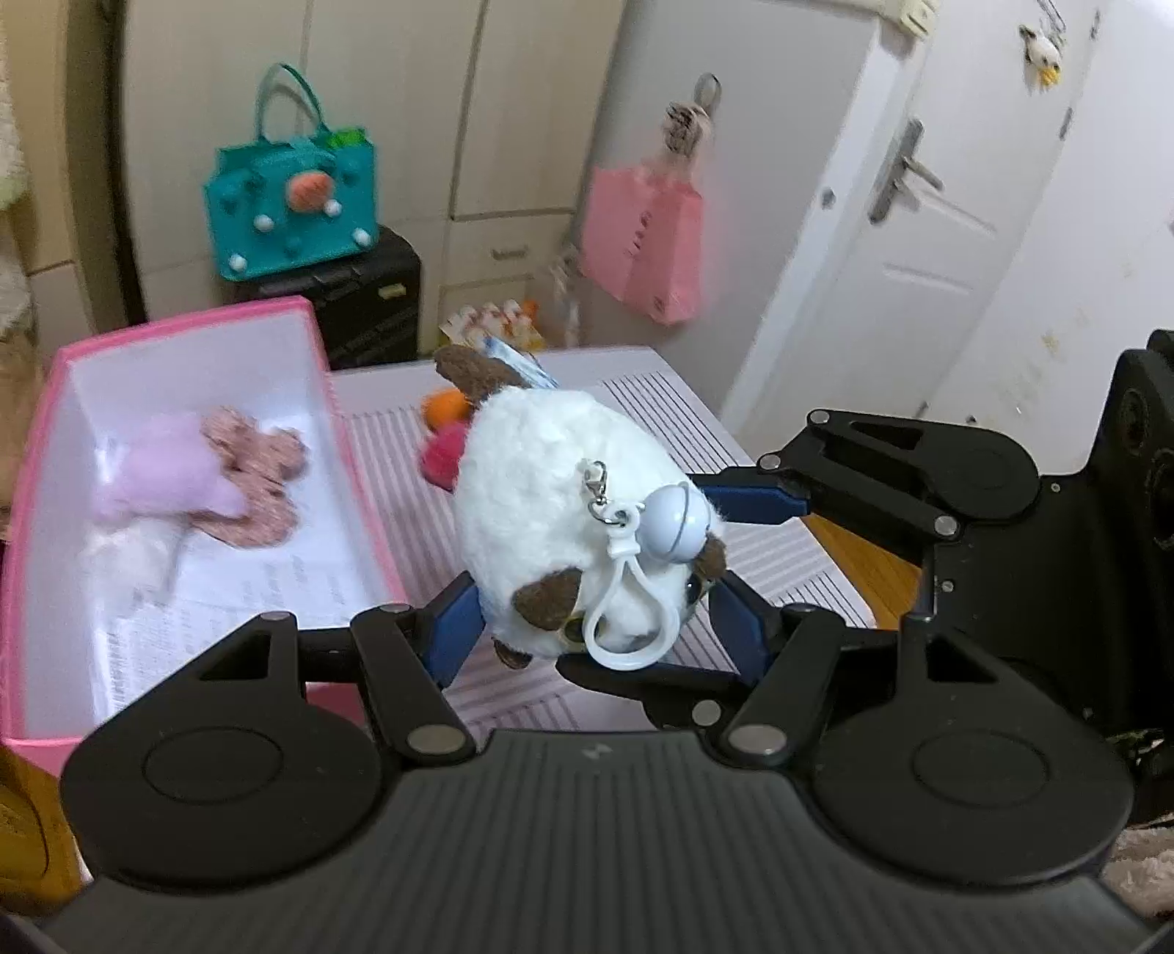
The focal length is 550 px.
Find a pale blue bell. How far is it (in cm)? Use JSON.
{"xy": [679, 525], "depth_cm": 13.0}
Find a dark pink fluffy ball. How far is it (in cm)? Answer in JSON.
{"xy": [445, 456], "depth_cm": 38.1}
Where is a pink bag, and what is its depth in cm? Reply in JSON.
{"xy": [650, 243], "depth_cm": 101.9}
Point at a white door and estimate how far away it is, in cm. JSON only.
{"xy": [932, 243], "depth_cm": 97.6}
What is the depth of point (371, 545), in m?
0.233
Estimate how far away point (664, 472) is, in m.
0.153
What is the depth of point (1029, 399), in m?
1.259
